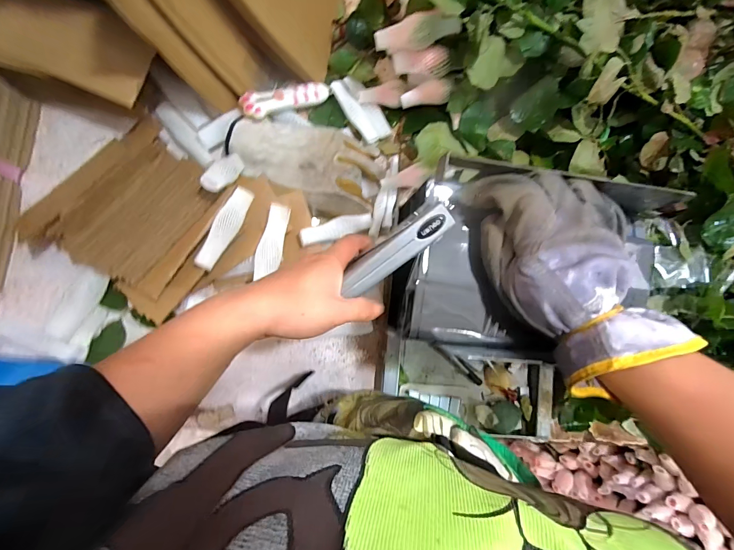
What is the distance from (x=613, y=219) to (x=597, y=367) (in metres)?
0.124

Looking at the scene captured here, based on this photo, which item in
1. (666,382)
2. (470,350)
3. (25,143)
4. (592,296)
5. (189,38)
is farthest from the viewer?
(25,143)

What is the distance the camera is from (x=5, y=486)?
0.502 feet

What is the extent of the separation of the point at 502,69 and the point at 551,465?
2.530 feet

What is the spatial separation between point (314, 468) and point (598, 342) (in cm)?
20.1

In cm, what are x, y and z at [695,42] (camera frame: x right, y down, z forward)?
(37.8, -26.8, 39.8)

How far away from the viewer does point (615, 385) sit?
9.56 inches

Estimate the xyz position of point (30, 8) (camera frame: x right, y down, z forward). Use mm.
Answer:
(-332, -263, 341)

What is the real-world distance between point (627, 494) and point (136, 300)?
855 millimetres

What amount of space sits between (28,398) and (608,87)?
521mm

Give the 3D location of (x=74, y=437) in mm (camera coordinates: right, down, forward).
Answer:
(-154, 85, 182)

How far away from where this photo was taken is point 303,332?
25.5cm

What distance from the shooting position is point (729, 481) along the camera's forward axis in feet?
0.627

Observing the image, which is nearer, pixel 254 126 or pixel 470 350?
pixel 470 350

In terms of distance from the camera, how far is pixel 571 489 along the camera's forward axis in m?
0.720

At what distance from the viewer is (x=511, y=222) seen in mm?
272

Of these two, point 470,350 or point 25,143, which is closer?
point 470,350

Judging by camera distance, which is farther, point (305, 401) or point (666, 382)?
point (305, 401)

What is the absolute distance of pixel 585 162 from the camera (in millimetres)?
393

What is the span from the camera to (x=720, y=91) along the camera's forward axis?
424mm

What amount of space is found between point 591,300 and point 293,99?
0.384m

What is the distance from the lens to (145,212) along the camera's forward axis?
362mm

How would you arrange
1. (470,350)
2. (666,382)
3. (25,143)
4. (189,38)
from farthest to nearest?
(25,143) > (189,38) > (470,350) > (666,382)
